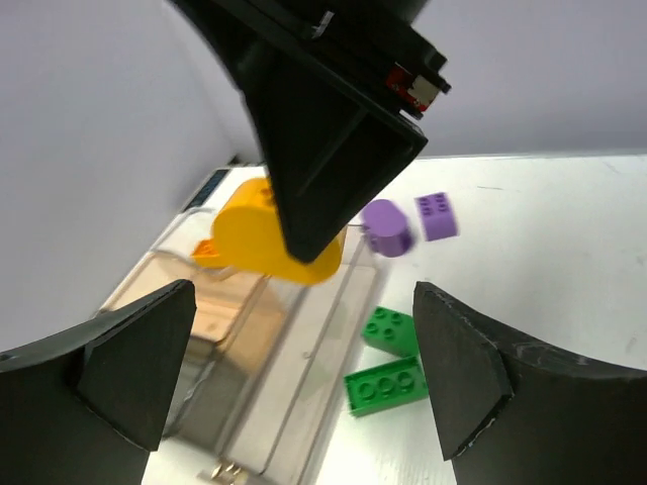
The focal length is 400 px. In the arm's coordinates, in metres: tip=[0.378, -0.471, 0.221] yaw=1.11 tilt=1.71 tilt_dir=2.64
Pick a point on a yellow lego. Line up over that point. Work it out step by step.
Yellow lego: pixel (246, 241)
Going straight down, the gripper lands at: (395, 472)
Gap right in the picture ≈ -0.033 m
Gap up in the picture ≈ 0.045 m
Picture right, in the arm's axes = (cos(yaw), sin(yaw)) = (cos(1.11), sin(1.11)) = (0.445, 0.896)
Picture up, in the arm's axes = (-sin(yaw), cos(yaw)) = (-0.896, 0.445)
Move = gap right × picture right + gap up × picture up = -0.033 × (0.445, 0.896) + 0.045 × (-0.896, 0.445) = (-0.055, -0.010) m
Goal = tip + move = (0.378, -0.471) + (-0.055, -0.010) = (0.323, -0.481) m
Length of the move = √((-0.055)² + (-0.010)²) = 0.056 m
Lined up to begin with (within 0.02 m)? 0.056 ≥ 0.02, so no
